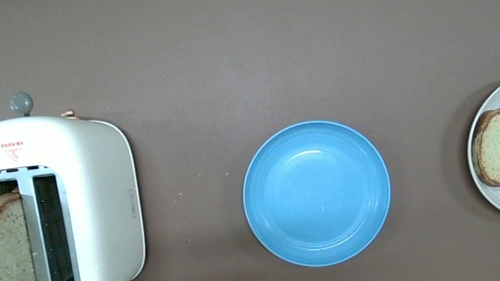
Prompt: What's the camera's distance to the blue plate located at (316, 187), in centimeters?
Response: 53.5

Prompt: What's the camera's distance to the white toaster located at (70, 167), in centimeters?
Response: 38.9

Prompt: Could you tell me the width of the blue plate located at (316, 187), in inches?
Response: 7.8

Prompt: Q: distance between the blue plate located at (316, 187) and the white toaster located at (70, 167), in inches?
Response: 12.4

